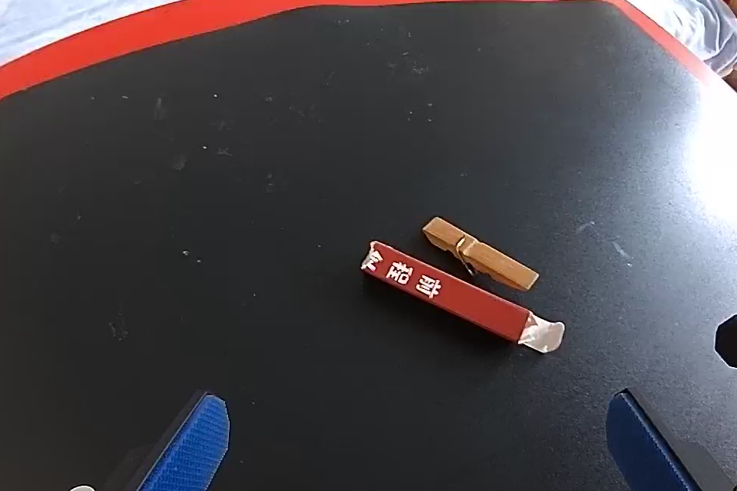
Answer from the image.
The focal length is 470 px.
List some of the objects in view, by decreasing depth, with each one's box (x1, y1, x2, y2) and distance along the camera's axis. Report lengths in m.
- wooden clothespin: [422, 217, 539, 291]; 0.221 m
- red rectangular box: [361, 241, 563, 351]; 0.200 m

